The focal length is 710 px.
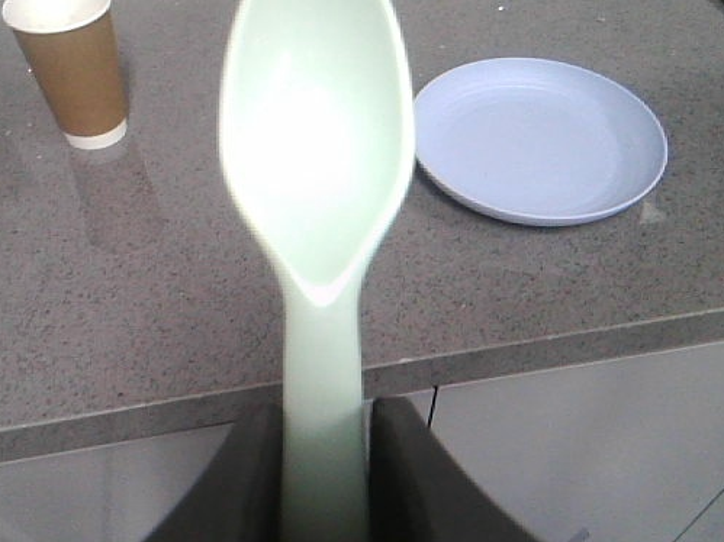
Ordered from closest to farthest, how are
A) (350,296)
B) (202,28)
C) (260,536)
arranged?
1. (260,536)
2. (350,296)
3. (202,28)

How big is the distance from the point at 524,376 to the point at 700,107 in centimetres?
34.3

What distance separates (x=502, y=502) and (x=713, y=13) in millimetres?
595

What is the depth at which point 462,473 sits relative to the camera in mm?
91

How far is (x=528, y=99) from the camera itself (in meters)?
0.71

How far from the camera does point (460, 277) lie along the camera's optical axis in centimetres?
56.8

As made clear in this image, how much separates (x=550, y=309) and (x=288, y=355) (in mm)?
460

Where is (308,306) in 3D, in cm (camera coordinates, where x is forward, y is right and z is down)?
(11.8, -0.9, 0.6)

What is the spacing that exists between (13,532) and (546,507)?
544 mm

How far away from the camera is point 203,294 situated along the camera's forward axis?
21.62 inches

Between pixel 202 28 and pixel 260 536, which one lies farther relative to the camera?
pixel 202 28

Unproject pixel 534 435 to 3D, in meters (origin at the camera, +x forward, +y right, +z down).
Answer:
(0.666, 0.158, 0.151)

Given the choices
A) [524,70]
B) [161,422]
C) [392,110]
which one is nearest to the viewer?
[392,110]

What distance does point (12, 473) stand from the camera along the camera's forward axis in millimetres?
521

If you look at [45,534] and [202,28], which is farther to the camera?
[202,28]

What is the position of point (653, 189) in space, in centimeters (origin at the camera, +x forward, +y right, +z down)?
(64.0, 25.3, -7.2)

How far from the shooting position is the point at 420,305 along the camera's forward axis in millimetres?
549

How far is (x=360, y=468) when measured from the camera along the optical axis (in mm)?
92

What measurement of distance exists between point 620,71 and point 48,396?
62.7 centimetres

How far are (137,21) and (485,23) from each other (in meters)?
0.40

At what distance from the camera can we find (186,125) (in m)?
0.69

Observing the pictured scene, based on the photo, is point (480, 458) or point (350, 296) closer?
point (350, 296)

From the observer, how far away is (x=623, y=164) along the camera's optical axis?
0.64m
